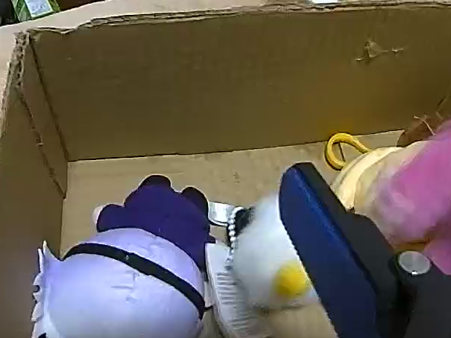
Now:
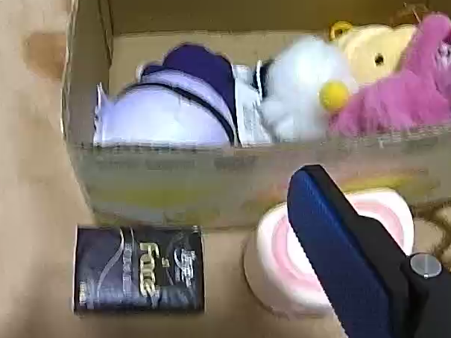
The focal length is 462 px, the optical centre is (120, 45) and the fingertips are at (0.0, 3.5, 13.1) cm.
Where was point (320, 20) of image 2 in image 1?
[317, 132]
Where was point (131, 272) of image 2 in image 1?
out of view
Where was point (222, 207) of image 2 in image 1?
out of view
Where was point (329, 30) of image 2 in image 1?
[326, 144]
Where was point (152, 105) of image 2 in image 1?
[100, 281]
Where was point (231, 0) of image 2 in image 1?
[208, 120]
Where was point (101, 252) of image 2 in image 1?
out of view
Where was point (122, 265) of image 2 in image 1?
out of view
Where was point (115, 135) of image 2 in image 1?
[57, 315]
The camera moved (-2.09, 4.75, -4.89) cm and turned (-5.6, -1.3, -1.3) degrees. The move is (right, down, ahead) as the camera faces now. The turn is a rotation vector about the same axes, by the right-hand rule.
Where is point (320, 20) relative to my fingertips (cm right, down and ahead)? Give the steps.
Match in image 1: (317, 132)
Lens distortion: too large to triangulate
Estimated depth ≈ 30.1 cm
Right of the camera ≈ 14.0 cm
Down from the camera ≈ -1.8 cm
Offset = (right, down, depth) − fingertips = (14.0, -1.8, 30.1) − (0.0, 3.5, 13.1) = (14.0, -5.3, 17.0) cm
Would the fingertips close on that exact spot? no
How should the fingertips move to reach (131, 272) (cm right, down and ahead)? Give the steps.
Match in image 1: out of view, so can't triangulate
Estimated depth ≈ 20.2 cm
Right of the camera ≈ 0.5 cm
Down from the camera ≈ 10.9 cm
Offset = (right, down, depth) − fingertips = (0.5, 10.9, 20.2) − (0.0, 3.5, 13.1) = (0.5, 7.4, 7.1) cm
Would the fingertips close on that exact spot? no
